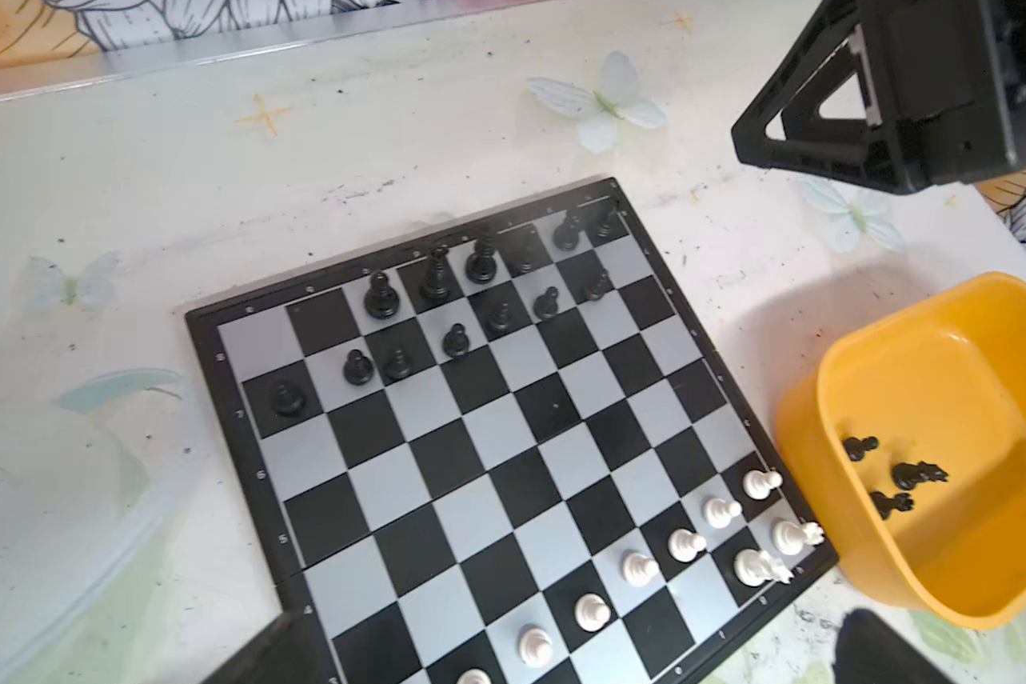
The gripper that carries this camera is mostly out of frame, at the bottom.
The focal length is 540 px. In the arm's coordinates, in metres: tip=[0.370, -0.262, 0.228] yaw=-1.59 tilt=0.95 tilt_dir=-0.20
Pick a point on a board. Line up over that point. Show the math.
Board: at (494, 475)
Going straight down, the gripper lands at: (475, 636)
Error right in the image ≈ 0.005 m
Error up in the image ≈ 0.073 m
Image right, in the arm's axes = (cos(yaw), sin(yaw)) = (cos(-1.59), sin(-1.59)) = (-0.019, -1.000)
Image up, in the arm's axes = (-sin(yaw), cos(yaw)) = (1.000, -0.019)
Move = error right × image right + error up × image up = 0.005 × (-0.019, -1.000) + 0.073 × (1.000, -0.019) = (0.073, -0.006) m
Goal = tip + move = (0.370, -0.262) + (0.073, -0.006) = (0.443, -0.268) m
Distance to move = √(0.073² + (-0.006)²) = 0.073 m
Lined up before moving (within 0.02 m)? 0.073 ≥ 0.02, so no
